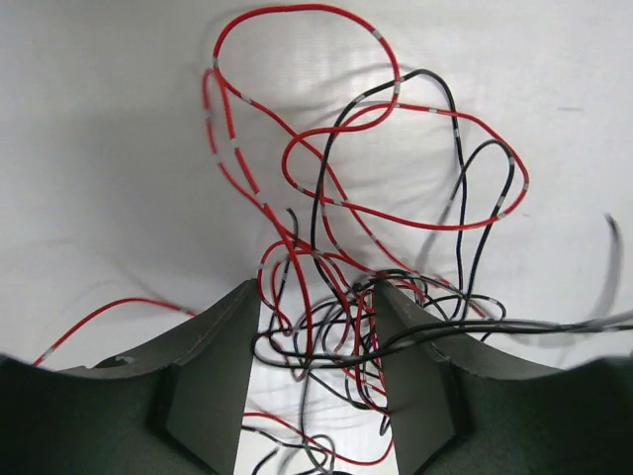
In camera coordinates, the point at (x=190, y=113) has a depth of 119 millimeters.
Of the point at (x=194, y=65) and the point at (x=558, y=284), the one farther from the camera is the point at (x=558, y=284).
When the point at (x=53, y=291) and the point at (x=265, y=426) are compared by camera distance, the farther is the point at (x=265, y=426).
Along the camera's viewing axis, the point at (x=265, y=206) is 136 millimeters out.
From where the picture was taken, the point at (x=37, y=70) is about 108 millimeters away.
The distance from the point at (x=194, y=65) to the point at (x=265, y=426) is 158 millimeters.
